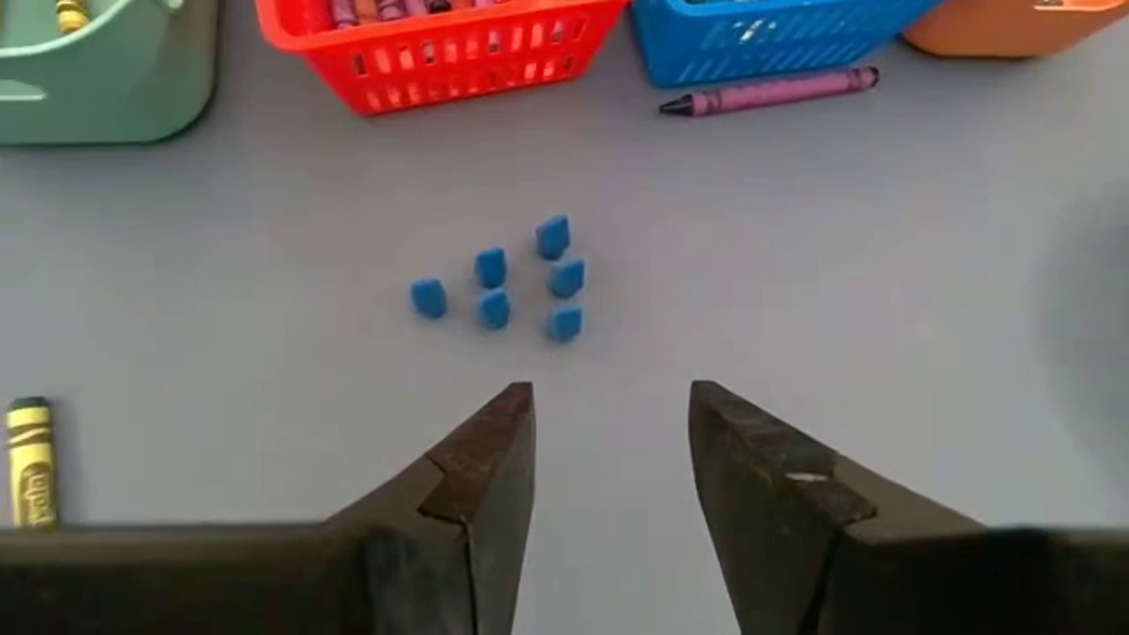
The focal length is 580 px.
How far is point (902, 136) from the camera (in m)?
0.23
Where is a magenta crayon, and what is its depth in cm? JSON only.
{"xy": [840, 82], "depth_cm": 22.6}
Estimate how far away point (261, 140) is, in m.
0.21
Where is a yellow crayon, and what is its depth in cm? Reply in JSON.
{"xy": [29, 411], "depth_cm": 17.1}
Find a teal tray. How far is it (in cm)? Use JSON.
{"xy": [108, 85], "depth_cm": 16.3}
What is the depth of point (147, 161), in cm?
20.0
